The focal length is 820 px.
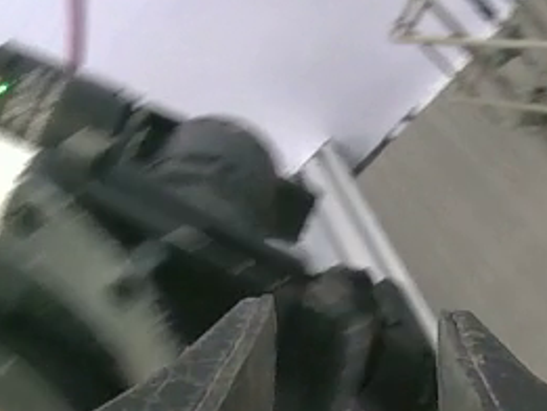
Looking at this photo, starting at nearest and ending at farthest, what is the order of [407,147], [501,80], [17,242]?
1. [17,242]
2. [501,80]
3. [407,147]

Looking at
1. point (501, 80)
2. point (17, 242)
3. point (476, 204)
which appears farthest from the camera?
point (476, 204)

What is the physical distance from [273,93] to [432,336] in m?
0.302

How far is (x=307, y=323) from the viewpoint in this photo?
230 millimetres

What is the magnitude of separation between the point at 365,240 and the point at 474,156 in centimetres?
12.1

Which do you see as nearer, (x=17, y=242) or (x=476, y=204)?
(x=17, y=242)

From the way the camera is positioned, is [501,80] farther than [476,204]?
No

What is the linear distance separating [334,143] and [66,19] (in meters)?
0.282

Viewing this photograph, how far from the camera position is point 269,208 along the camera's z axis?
300mm

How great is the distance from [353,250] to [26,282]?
504 millimetres

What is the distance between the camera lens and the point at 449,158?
2.263 ft

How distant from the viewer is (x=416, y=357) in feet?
1.869

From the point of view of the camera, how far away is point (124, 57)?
0.742 m

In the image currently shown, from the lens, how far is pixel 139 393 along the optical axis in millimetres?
102

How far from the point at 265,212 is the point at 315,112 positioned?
53.1 cm

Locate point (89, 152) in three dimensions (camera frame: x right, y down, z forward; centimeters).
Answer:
(-5.0, -1.4, 23.2)

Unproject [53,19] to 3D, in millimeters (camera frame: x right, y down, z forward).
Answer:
(-180, -153, 710)

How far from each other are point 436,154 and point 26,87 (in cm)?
46.0

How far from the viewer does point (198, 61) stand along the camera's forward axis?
759 millimetres

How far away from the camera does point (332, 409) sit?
212 millimetres

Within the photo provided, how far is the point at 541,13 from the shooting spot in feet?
2.200

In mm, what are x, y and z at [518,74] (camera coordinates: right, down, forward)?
(183, -98, 599)
